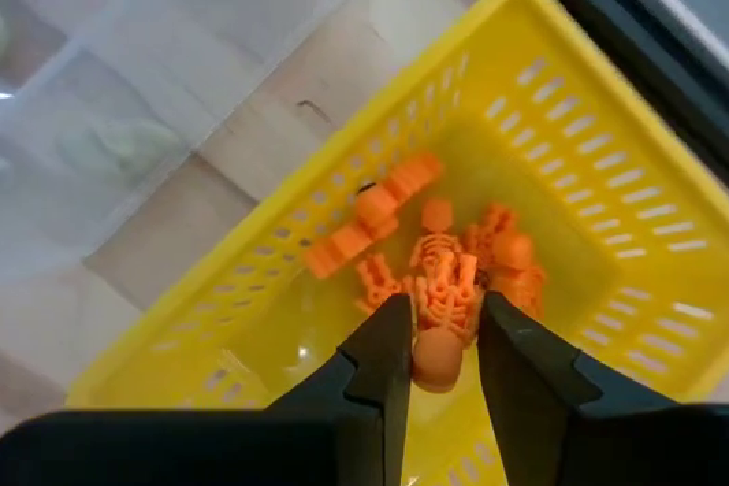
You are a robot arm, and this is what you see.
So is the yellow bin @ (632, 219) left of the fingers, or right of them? right
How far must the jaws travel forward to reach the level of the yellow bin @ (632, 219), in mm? about 44 mm
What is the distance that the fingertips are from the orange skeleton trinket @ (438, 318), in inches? about 0.4 in
